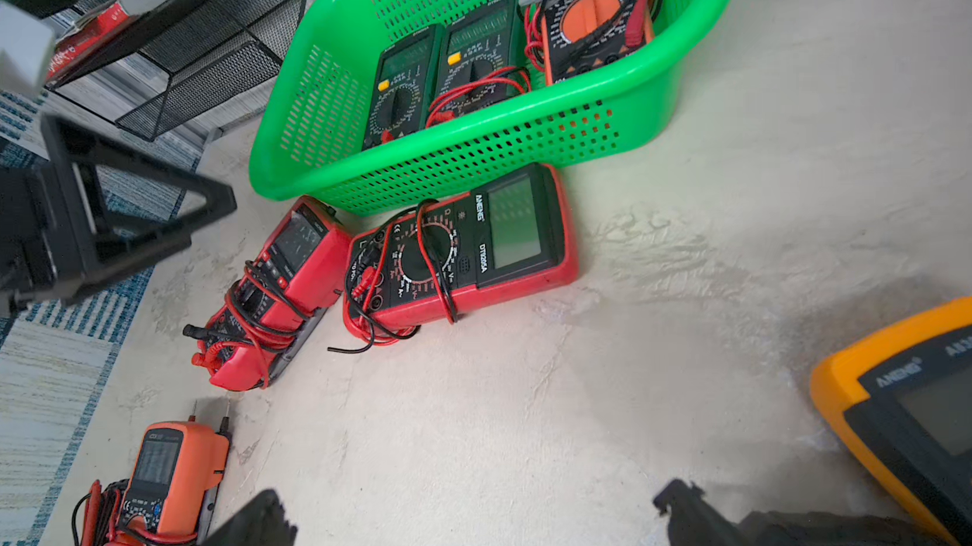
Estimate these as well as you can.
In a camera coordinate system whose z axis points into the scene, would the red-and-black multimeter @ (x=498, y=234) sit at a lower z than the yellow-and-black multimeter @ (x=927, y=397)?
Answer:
no
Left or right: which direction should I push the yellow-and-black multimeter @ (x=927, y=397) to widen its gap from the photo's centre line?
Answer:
right
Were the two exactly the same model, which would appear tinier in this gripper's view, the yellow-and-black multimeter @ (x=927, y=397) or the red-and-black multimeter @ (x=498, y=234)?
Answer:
the red-and-black multimeter
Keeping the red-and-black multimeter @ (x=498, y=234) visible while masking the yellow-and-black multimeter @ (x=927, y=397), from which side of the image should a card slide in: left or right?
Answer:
right
